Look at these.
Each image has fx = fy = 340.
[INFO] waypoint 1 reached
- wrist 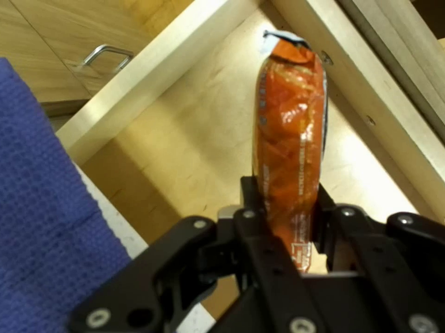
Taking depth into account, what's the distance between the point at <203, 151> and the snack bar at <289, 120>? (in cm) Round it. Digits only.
18
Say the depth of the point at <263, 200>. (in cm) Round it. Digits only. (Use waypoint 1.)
15
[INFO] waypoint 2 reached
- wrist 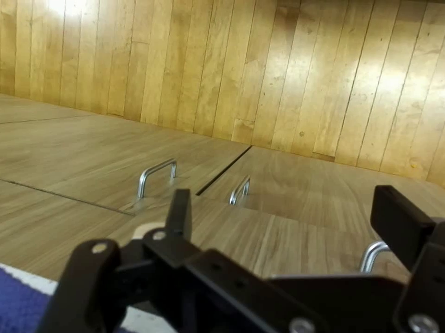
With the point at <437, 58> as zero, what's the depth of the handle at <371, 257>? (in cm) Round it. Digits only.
-61
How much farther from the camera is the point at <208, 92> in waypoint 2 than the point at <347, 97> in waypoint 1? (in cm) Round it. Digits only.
69
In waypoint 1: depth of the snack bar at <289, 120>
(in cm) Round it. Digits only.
13
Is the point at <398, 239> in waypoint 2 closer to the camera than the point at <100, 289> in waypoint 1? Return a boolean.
false
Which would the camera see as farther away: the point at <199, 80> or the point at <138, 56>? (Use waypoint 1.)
point at <199, 80>
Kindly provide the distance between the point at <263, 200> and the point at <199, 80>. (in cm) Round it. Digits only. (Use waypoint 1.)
17
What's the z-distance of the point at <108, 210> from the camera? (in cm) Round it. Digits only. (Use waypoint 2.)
34
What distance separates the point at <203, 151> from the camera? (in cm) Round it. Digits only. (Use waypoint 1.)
30
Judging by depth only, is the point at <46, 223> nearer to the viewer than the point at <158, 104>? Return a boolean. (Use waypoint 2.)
true
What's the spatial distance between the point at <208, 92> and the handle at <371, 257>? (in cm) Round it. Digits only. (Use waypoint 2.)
81
